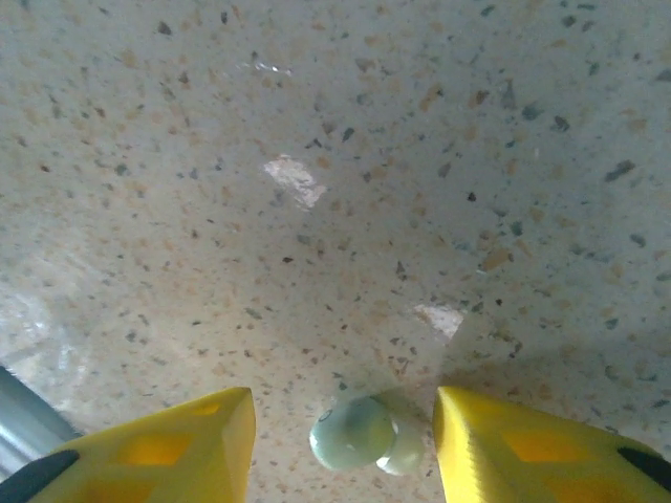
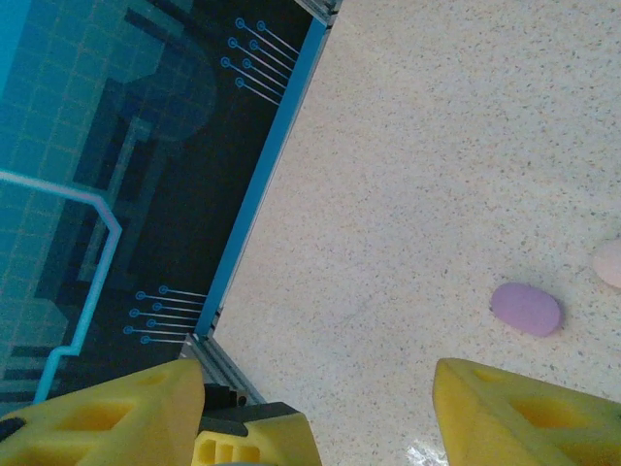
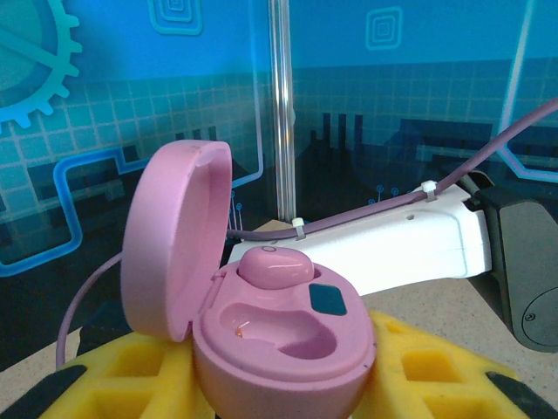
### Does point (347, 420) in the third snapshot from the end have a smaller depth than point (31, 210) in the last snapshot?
yes

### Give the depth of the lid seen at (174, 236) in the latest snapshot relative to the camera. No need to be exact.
5 cm

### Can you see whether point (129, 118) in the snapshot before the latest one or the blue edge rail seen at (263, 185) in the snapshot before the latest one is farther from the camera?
the blue edge rail seen at (263, 185) in the snapshot before the latest one

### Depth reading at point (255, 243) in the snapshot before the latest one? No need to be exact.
71 cm

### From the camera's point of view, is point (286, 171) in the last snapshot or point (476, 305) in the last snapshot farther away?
point (286, 171) in the last snapshot

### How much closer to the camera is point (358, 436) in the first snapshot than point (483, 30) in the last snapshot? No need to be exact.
49 cm

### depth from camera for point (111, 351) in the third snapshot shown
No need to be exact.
7 cm

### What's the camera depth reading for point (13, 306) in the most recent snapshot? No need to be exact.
51 cm

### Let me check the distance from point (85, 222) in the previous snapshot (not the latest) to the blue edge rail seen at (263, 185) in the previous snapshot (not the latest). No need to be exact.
32 cm

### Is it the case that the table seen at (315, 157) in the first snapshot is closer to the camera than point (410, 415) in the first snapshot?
yes

